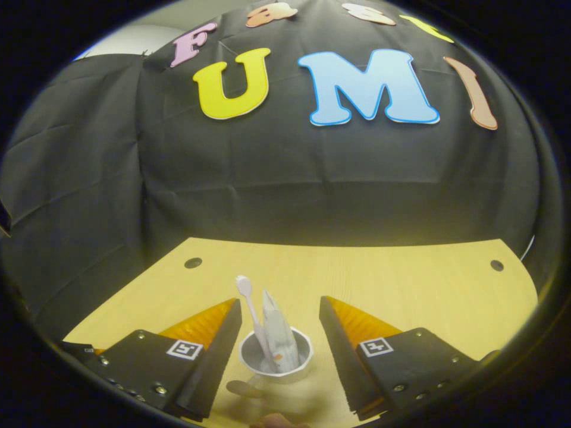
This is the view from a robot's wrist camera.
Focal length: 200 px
### Estimate, in the real 3D scene, the distance from the surface at (x=348, y=346) to the surface at (x=401, y=159). Measure in m. Round it.
0.50 m.

### What's the camera depth reading for the surface at (x=279, y=199) (m)? Round it.
0.59 m.

### Please tell me the depth of the surface at (x=220, y=154) as seen from the camera. Measure in m. Round it.
0.59 m.

### Depth check: is the surface at (x=138, y=138) in front of the surface at (x=203, y=339) from the camera's point of view?
No.

### Which object lies further away from the lens, the surface at (x=234, y=156) or the surface at (x=401, y=159)?
The surface at (x=234, y=156).

